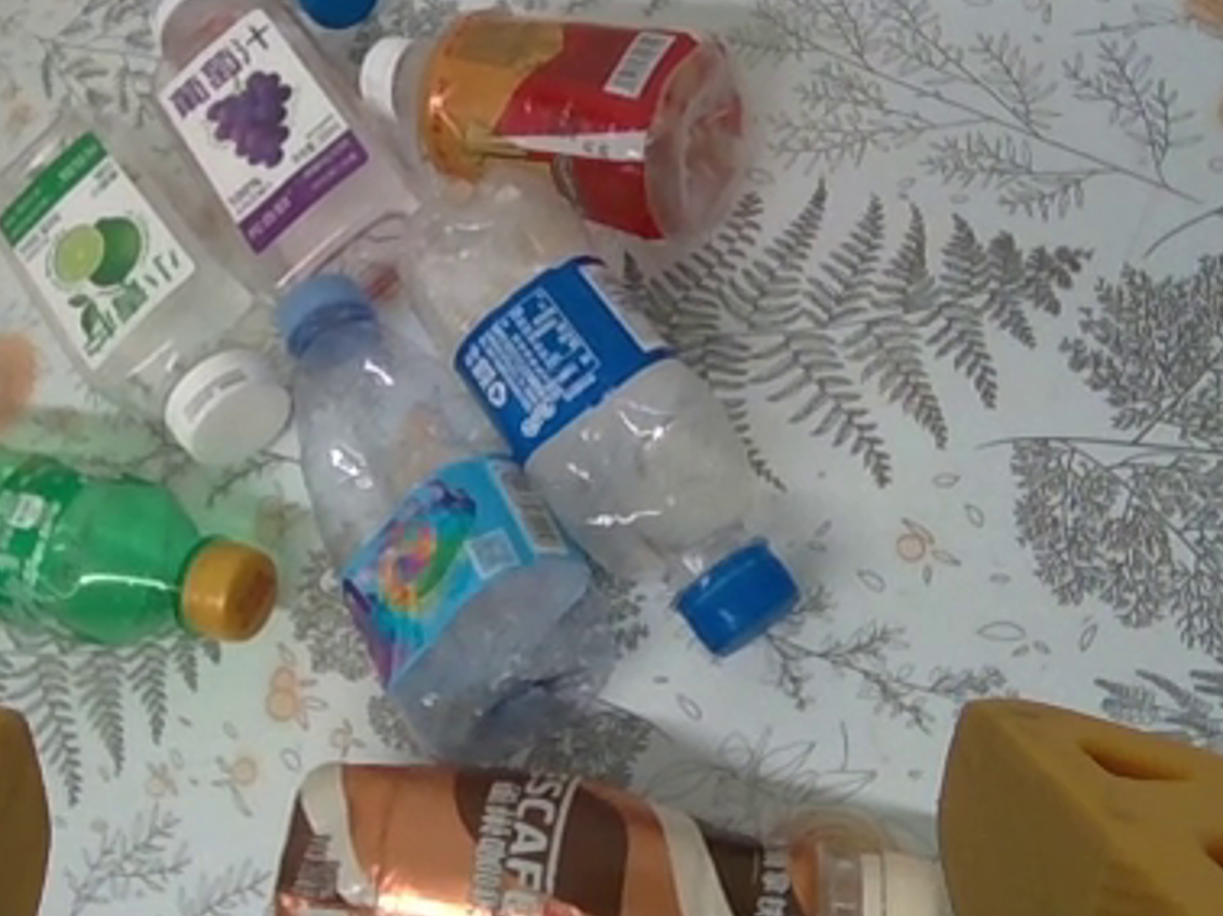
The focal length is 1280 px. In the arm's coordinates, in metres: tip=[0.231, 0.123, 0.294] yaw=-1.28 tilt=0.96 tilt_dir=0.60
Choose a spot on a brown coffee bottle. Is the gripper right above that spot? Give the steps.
Brown coffee bottle: pixel (564, 894)
Spot straight below the gripper: (912, 861)
Error right in the picture ~ -0.078 m
Error up in the picture ~ -0.007 m
Picture right, in the arm's axes = (cos(yaw), sin(yaw)) = (cos(-1.28), sin(-1.28)) = (0.287, -0.958)
Picture up, in the arm's axes = (-sin(yaw), cos(yaw)) = (0.958, 0.287)
Move = error right * picture right + error up * picture up = -0.078 * (0.287, -0.958) + (-0.007) * (0.958, 0.287) = (-0.029, 0.073) m
New position = tip + move = (0.231, 0.123) + (-0.029, 0.073) = (0.202, 0.196) m
Distance to move = sqrt((-0.029)**2 + 0.073**2) = 0.079 m
Lined up (within 0.02 m)? 0.079 >= 0.02, so no
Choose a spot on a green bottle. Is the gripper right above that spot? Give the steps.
Green bottle: pixel (46, 545)
Spot straight below the gripper: (912, 861)
Error right in the picture ~ -0.246 m
Error up in the picture ~ 0.095 m
Picture right, in the arm's axes = (cos(yaw), sin(yaw)) = (cos(-1.28), sin(-1.28)) = (0.287, -0.958)
Picture up, in the arm's axes = (-sin(yaw), cos(yaw)) = (0.958, 0.287)
Move = error right * picture right + error up * picture up = -0.246 * (0.287, -0.958) + 0.095 * (0.958, 0.287) = (0.020, 0.263) m
New position = tip + move = (0.231, 0.123) + (0.020, 0.263) = (0.251, 0.386) m
Distance to move = sqrt(0.020**2 + 0.263**2) = 0.264 m
Lined up (within 0.02 m)? 0.264 >= 0.02, so no
